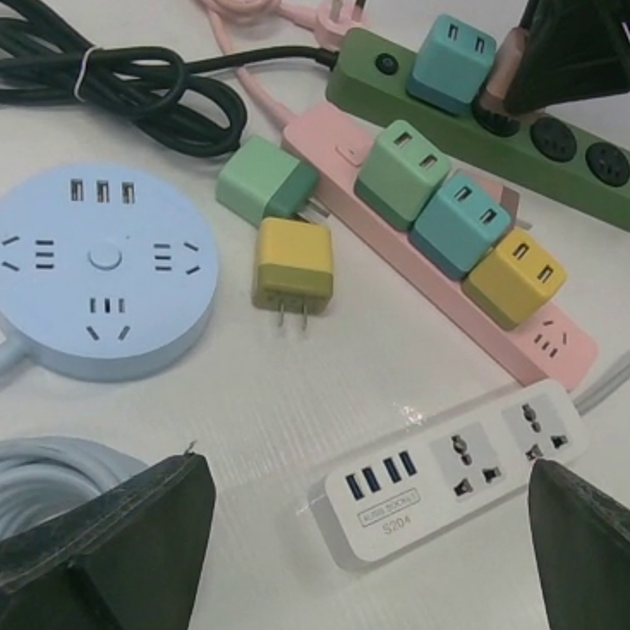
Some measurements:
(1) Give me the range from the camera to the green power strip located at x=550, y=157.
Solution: About 17.7 inches from the camera.
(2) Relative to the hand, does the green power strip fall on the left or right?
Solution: Should be right.
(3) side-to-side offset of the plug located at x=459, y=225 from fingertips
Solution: About 1.5 inches right, I think.
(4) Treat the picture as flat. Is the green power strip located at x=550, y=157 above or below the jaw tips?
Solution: The green power strip located at x=550, y=157 appears above the jaw tips in the picture.
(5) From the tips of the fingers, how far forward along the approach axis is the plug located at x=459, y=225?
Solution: Around 8.3 inches to go.
